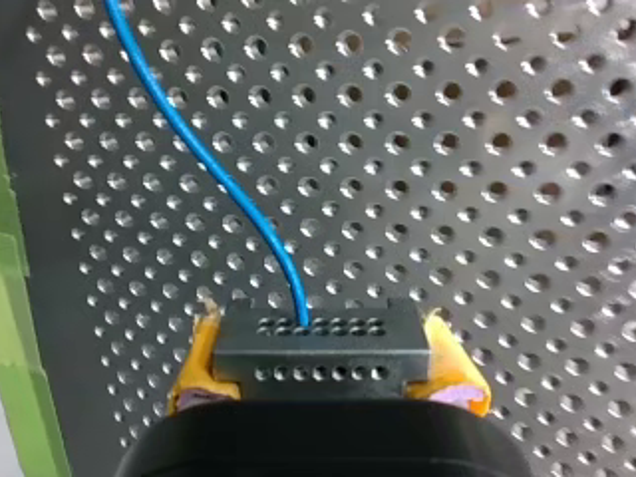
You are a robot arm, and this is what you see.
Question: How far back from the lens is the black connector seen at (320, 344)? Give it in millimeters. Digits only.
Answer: 113

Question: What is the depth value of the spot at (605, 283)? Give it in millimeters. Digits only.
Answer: 250

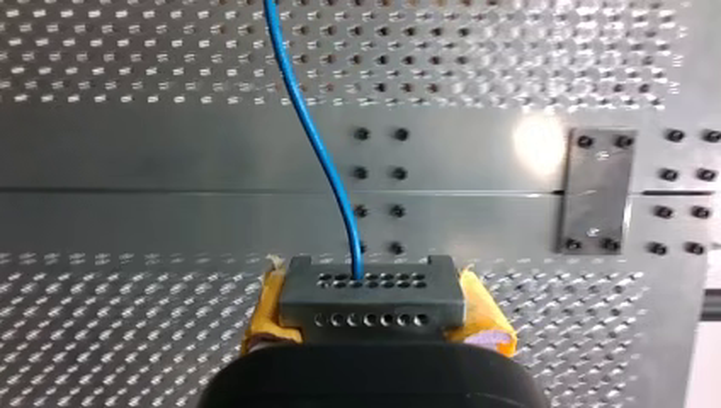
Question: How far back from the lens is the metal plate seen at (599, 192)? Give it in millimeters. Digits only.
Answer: 400

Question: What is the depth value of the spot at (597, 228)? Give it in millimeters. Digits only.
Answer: 406

